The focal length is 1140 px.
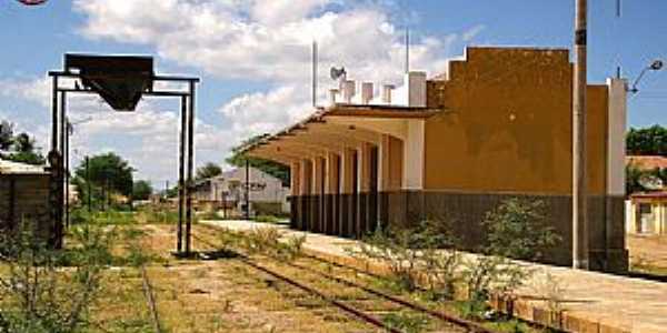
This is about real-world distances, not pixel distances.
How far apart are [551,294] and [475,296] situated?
100 cm

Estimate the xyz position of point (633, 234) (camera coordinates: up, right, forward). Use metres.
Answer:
(-3.56, 15.58, 59.41)

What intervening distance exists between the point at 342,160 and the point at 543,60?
13.2 meters

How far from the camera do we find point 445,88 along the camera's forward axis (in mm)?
30438

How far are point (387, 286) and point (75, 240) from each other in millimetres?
12470

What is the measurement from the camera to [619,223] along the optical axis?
101ft

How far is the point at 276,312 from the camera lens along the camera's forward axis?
1542 centimetres

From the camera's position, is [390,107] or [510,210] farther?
[390,107]

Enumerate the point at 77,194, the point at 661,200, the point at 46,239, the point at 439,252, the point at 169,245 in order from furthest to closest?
the point at 77,194
the point at 661,200
the point at 169,245
the point at 46,239
the point at 439,252

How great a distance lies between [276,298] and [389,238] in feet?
10.7

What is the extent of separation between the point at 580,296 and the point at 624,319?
295cm

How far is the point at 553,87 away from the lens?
30.8 m

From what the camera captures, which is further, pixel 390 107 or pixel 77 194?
pixel 77 194

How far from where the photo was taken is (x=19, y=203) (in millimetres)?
27984

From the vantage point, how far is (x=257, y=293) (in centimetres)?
1845

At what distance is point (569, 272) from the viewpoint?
20.6 metres

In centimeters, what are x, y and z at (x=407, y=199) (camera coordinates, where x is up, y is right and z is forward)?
(-88, 199, 3072)

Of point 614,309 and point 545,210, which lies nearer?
point 614,309

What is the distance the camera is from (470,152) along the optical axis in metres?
30.5

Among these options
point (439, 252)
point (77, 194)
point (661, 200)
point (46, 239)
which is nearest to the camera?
point (439, 252)

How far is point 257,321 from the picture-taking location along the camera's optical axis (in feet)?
46.5

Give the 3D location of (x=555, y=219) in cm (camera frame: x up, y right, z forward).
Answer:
(-140, 587, 3025)

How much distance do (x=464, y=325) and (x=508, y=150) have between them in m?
17.7
